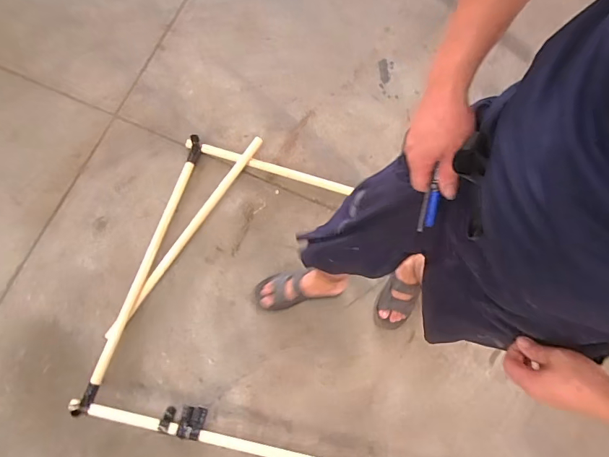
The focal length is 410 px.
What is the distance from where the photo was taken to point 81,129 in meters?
1.40

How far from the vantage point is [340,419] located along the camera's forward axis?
4.100 ft

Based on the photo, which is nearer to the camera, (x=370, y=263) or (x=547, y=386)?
(x=547, y=386)

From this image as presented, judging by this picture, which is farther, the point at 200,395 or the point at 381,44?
the point at 381,44

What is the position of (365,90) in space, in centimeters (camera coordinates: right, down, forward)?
(21.3, -48.6, 142.7)

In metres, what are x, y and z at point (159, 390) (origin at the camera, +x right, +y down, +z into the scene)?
(-0.440, 0.491, 1.229)

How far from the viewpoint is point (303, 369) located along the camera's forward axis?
1.27m

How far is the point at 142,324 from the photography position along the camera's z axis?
1247mm

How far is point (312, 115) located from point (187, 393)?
0.98 m

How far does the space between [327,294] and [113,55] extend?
1.23 metres

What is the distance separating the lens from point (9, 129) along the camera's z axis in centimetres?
141.2

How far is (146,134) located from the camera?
1.38 metres

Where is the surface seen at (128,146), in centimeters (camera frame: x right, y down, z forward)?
(-60.8, -28.5, 137.4)

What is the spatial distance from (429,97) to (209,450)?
1.20 metres

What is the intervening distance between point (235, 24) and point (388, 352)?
127.2cm

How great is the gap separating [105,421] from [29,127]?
3.413 feet

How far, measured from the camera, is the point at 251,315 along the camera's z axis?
1.29 m

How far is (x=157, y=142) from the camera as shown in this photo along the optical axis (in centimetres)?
137.3

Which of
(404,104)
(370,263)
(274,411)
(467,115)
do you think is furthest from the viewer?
(404,104)

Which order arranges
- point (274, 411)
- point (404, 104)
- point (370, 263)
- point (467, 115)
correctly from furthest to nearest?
point (404, 104)
point (274, 411)
point (370, 263)
point (467, 115)

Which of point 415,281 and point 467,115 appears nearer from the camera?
point 467,115

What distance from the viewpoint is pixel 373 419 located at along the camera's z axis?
1255mm

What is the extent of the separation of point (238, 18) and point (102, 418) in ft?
4.62
